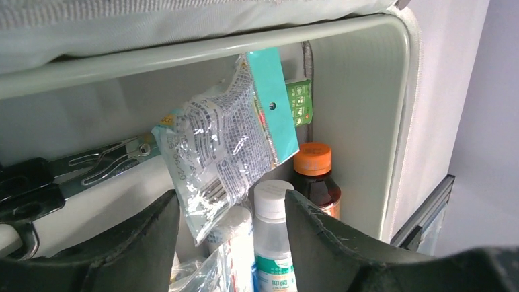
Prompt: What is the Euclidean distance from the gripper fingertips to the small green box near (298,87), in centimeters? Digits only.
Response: 9.0

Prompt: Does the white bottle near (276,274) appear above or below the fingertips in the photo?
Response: below

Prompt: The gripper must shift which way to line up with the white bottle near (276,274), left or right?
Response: right

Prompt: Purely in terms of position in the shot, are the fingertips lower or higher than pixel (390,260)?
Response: higher

